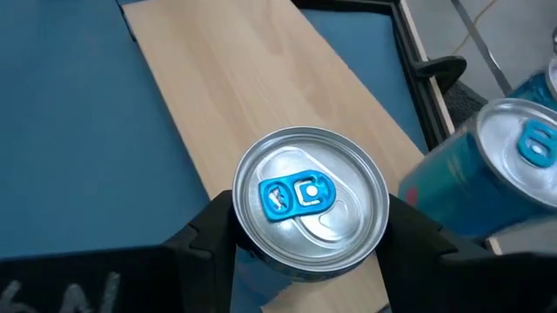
the blue can at <310, 213> real width: 2.0 in
